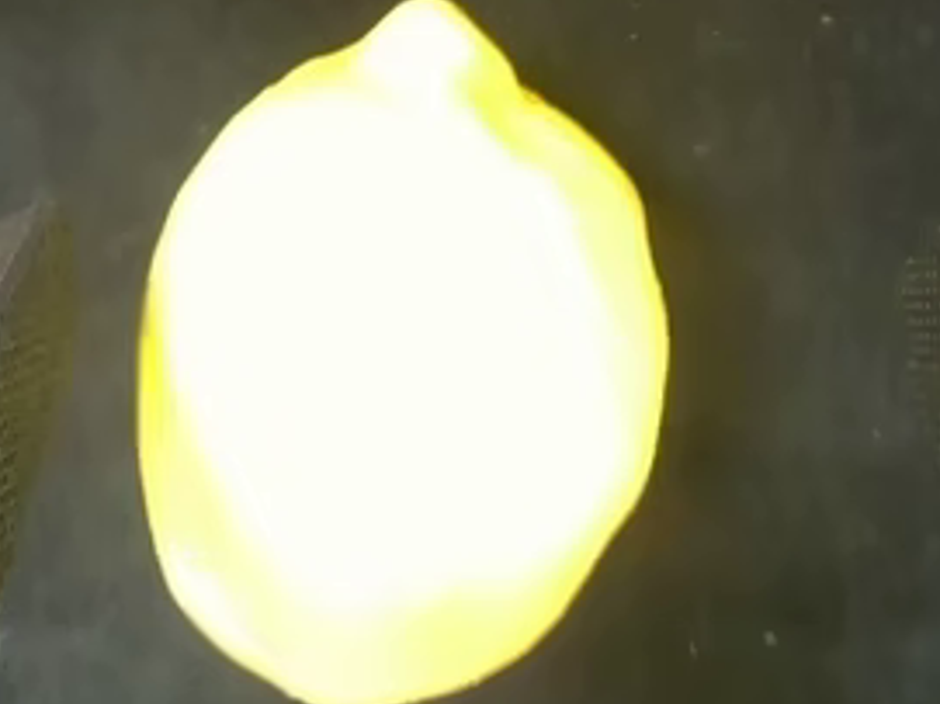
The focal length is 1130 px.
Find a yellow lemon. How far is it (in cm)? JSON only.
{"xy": [400, 365], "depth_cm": 11.6}
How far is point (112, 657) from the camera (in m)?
0.19
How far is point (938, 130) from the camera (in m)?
0.16
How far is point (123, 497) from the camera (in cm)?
17.9
